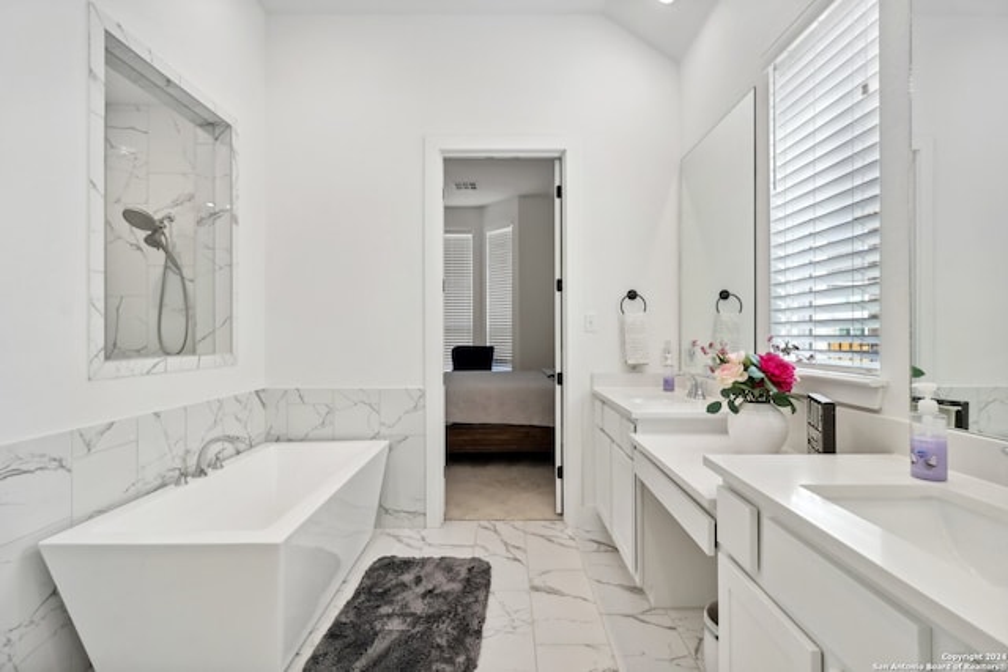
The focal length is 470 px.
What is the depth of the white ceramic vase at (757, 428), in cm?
150.2
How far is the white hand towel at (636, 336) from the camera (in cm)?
282.8
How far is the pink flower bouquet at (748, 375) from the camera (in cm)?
152.4
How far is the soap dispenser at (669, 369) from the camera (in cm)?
286.5
